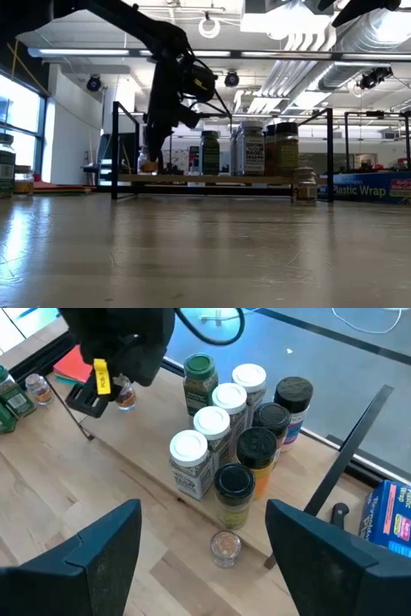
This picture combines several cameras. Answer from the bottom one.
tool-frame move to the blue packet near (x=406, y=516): 27 centimeters to the right, 13 centimeters down and 20 centimeters forward
